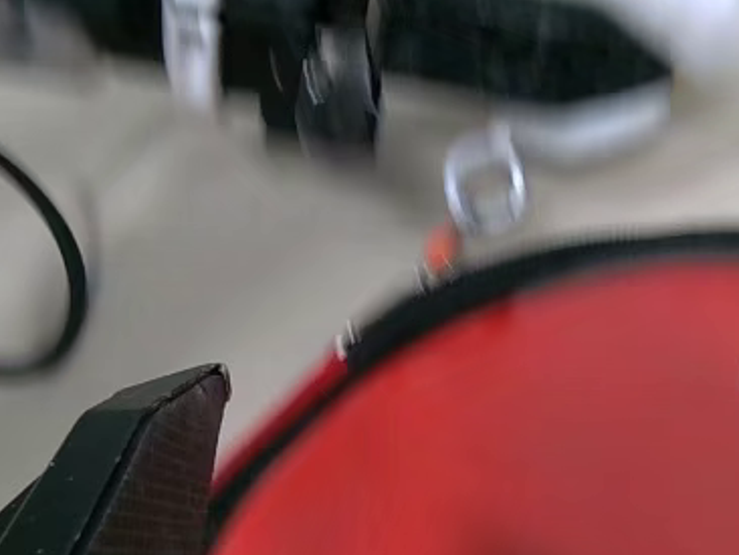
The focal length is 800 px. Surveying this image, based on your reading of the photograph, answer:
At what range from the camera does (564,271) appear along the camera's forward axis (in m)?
0.176

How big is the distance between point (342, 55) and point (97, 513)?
0.476 feet

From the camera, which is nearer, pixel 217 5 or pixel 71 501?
pixel 71 501

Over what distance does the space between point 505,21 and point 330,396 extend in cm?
9.4

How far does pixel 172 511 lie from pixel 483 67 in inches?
5.44

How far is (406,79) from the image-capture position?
0.637 ft

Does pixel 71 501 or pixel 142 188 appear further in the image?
pixel 142 188

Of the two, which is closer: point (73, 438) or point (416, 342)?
point (73, 438)

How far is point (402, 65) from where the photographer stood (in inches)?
7.52

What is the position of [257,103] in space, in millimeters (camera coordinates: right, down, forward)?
(-28, -43, 201)

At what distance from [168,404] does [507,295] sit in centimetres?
10.5

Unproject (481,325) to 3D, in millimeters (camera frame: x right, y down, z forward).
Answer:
(24, 10, 169)

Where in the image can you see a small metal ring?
(481, 186)

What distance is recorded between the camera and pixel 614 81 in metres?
0.192

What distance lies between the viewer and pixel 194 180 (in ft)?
0.800

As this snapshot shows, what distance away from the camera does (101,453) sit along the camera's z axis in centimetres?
7.3

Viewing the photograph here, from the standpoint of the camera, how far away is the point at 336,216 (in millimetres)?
226

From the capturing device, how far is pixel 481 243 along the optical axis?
0.203 m

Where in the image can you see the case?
[572,499]
